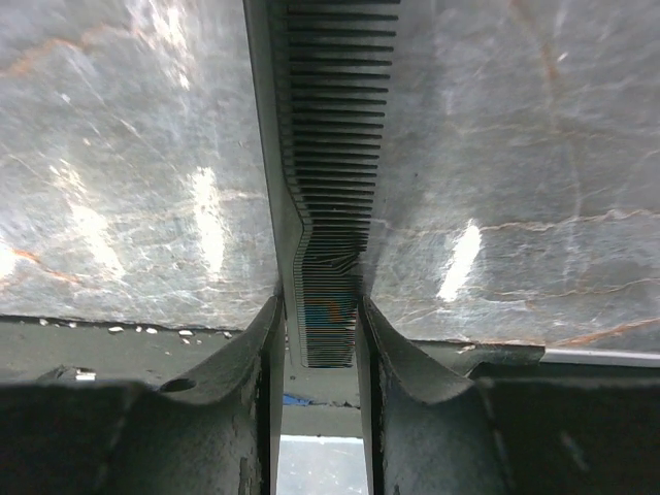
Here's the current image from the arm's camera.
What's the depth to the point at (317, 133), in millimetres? 95 millimetres
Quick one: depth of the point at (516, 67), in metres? 0.087 metres
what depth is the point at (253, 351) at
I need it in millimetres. 94 millimetres
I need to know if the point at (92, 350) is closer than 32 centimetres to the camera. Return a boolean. True
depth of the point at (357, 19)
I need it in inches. 3.1 inches
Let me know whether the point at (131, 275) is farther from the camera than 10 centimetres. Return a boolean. True
